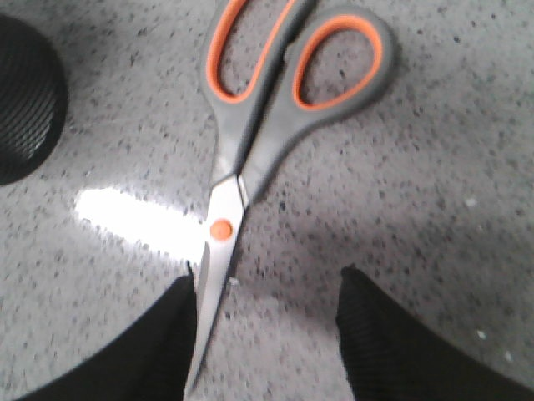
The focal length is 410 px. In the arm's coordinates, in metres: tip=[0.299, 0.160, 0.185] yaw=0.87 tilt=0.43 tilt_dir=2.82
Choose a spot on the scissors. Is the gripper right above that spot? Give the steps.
Scissors: pixel (259, 134)
Going straight down, the gripper lands at: (296, 267)
Error right in the image: about -0.013 m
Error up in the image: about 0.059 m
Image right, in the arm's axes = (cos(yaw), sin(yaw)) = (cos(0.87), sin(0.87)) = (0.645, 0.764)
Image up, in the arm's axes = (-sin(yaw), cos(yaw)) = (-0.764, 0.645)
Move = error right * image right + error up * image up = -0.013 * (0.645, 0.764) + 0.059 * (-0.764, 0.645) = (-0.053, 0.028) m
New position = tip + move = (0.299, 0.160) + (-0.053, 0.028) = (0.246, 0.188) m
Distance to move = sqrt((-0.053)^2 + 0.028^2) = 0.060 m
Lined up (within 0.02 m)? 0.060 >= 0.02, so no
